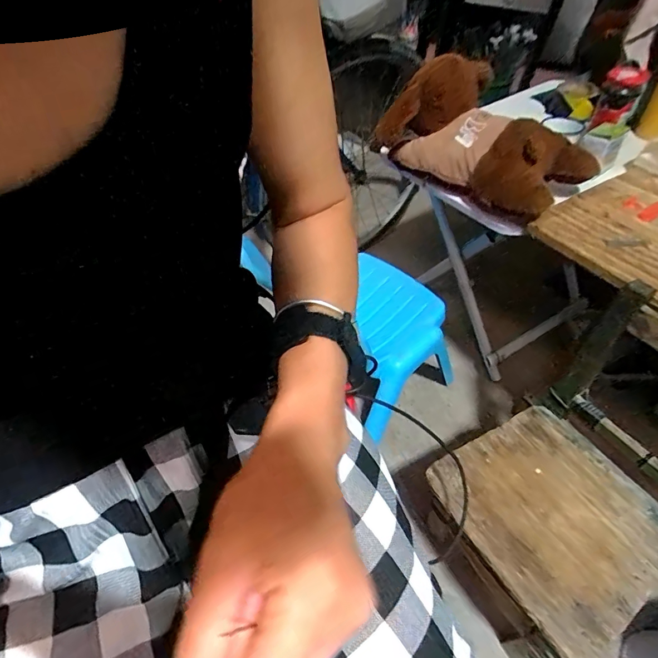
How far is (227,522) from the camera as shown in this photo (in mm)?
177

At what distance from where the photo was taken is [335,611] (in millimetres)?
146

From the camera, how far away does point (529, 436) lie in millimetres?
673

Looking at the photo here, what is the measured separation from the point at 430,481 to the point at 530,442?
176 millimetres

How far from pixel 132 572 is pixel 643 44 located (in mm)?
1267

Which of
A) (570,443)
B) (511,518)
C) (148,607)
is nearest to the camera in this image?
(148,607)

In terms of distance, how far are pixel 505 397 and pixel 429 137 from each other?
638 mm

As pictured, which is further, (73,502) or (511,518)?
(511,518)

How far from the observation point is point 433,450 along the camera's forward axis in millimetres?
964

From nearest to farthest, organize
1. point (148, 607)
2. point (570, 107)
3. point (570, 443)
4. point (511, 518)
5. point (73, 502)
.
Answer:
point (73, 502), point (148, 607), point (511, 518), point (570, 443), point (570, 107)

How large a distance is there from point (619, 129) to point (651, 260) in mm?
312

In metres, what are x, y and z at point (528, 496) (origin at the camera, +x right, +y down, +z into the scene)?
(0.291, 0.245, 0.611)

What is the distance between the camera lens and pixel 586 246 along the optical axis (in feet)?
2.052

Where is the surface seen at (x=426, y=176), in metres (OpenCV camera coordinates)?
(0.181, -0.285, 0.782)

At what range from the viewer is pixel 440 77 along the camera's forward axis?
2.502 ft

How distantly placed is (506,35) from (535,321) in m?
1.431

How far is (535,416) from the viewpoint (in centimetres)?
69.1

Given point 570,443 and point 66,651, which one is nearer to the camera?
point 66,651

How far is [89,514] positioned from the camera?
0.890ft

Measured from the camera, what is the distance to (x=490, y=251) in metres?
0.914

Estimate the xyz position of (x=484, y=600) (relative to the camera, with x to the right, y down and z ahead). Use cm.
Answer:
(25.9, 45.4, 70.0)

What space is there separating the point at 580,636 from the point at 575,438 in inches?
10.56

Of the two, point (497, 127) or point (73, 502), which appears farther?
point (497, 127)
